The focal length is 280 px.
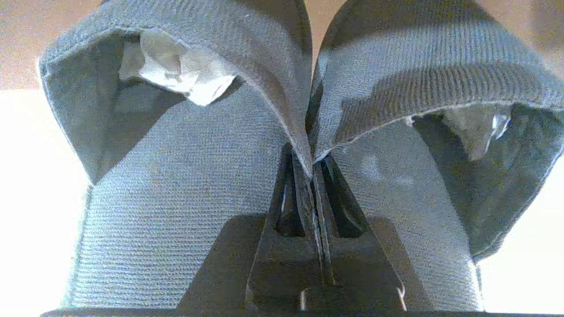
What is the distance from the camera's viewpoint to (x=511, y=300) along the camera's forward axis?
0.287 meters

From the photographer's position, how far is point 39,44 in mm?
283

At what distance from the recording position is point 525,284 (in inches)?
11.27

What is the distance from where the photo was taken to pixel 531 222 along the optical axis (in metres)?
0.285
